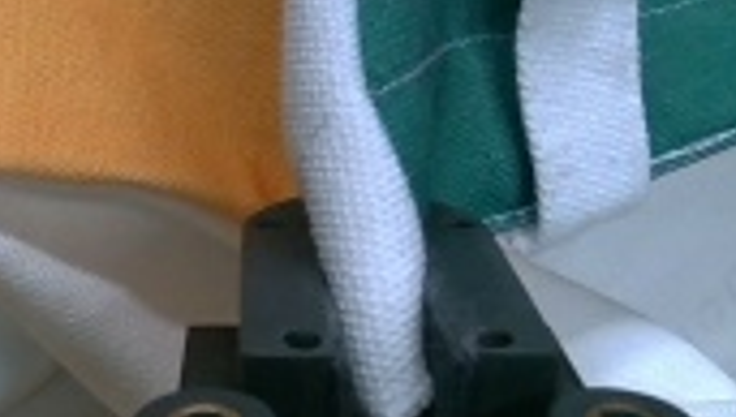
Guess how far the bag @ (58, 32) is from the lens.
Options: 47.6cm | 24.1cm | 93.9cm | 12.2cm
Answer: 12.2cm
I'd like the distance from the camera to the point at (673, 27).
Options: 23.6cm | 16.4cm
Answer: 16.4cm
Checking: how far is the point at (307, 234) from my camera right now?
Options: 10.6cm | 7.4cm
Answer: 10.6cm
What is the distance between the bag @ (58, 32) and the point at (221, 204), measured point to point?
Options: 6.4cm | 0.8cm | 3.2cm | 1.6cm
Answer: 3.2cm
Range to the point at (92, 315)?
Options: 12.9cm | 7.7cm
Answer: 12.9cm
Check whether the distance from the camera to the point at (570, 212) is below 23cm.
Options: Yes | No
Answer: Yes
